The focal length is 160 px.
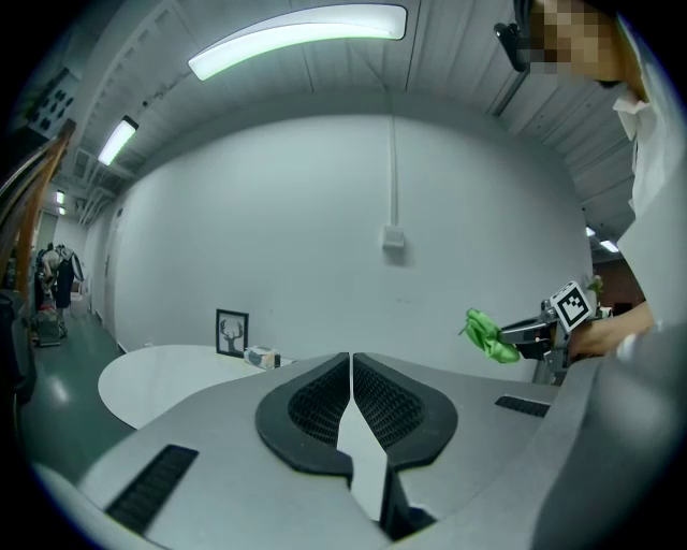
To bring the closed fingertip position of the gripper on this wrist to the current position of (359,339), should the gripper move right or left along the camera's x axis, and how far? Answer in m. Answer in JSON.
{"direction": "right", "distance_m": 0.042}

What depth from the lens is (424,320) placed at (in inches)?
25.35

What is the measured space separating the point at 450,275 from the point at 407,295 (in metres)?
0.221

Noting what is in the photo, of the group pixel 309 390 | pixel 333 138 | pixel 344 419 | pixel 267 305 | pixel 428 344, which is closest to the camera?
pixel 309 390

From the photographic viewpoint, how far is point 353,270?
27.01 inches

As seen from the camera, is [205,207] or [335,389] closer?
[335,389]

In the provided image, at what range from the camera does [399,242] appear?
0.639m

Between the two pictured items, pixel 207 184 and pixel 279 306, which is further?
pixel 207 184

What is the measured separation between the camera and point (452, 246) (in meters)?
0.661

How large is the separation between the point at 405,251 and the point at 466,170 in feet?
2.072

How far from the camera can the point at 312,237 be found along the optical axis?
71.3cm

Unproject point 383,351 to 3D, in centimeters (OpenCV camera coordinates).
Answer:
(15.5, 32.7, 64.5)

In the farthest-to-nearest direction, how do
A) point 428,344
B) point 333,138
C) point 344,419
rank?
point 333,138, point 428,344, point 344,419

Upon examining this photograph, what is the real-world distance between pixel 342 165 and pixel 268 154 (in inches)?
18.89

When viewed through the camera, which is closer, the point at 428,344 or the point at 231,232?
the point at 428,344

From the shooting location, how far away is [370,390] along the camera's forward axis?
8.3cm

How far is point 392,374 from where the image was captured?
7.6cm

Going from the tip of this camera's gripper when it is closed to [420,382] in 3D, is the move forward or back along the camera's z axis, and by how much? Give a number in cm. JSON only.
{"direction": "back", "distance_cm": 4.4}

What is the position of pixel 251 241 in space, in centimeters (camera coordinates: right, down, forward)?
(-47.8, -17.0, 73.7)

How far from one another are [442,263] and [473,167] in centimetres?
64.4

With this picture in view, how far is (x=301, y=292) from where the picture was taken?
27.36 inches

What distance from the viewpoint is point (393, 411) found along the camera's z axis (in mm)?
65

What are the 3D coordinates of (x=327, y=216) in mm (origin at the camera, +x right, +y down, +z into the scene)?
(-88, -269, 716)

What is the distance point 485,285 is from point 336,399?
0.860m

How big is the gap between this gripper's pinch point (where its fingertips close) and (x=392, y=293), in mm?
585

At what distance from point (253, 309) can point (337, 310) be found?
406mm

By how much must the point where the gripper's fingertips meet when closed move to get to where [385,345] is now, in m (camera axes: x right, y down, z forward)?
(0.156, 0.245, 0.537)
